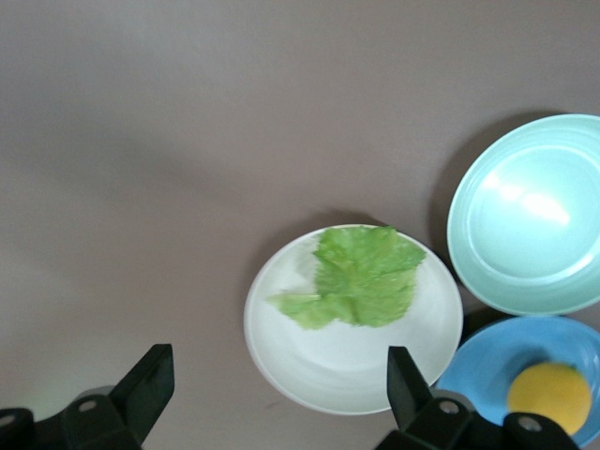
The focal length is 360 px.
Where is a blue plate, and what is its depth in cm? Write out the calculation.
Pixel: (523, 219)
Opposite edges: (523, 126), (523, 313)
Span in pixels = 313 - 126 = 187 px
True span ~ 18.8 cm
Depth = focal length * true span / span in pixels = 360 * 18.8 / 187 = 36.2 cm
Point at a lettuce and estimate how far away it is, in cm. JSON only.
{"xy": [367, 266], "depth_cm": 35.7}
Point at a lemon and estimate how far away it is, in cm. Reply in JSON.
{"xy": [550, 389], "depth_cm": 36.1}
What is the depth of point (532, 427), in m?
0.093
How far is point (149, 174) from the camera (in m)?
0.376
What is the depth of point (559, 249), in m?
0.367
